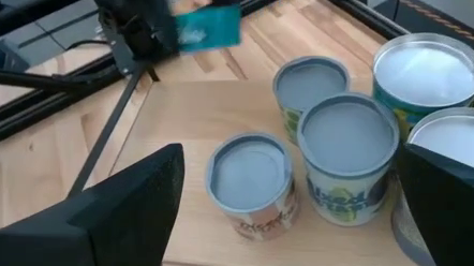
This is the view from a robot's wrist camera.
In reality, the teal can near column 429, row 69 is 7.3 centimetres wide.
